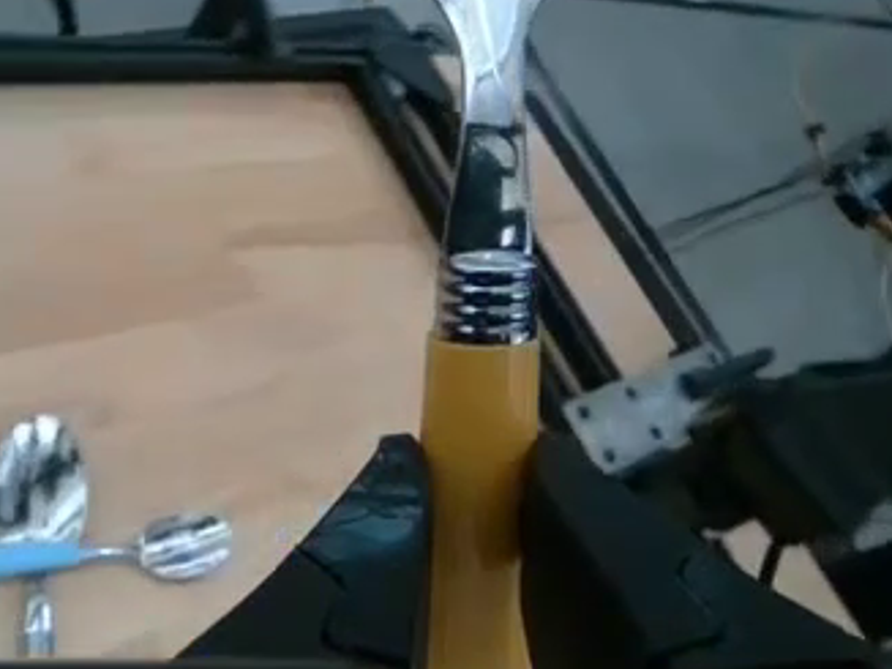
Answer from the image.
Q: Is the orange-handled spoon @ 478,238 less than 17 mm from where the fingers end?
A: No
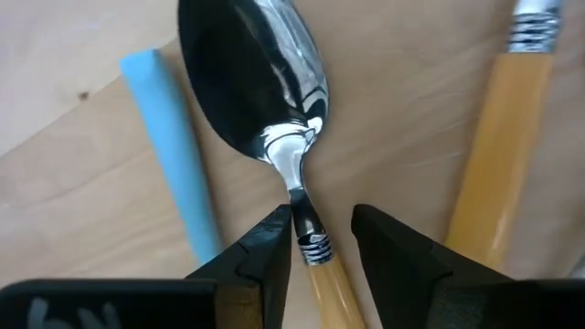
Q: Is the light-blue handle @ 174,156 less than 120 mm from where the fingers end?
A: Yes
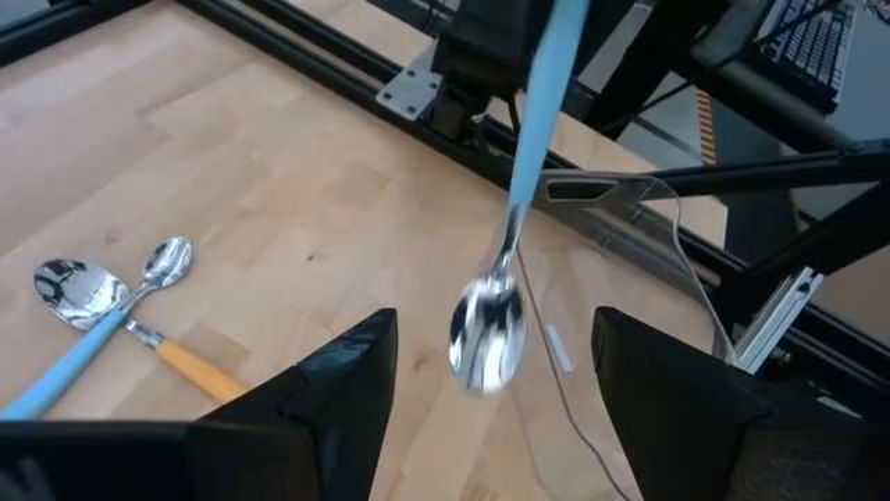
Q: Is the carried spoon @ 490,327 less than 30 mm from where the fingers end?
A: No
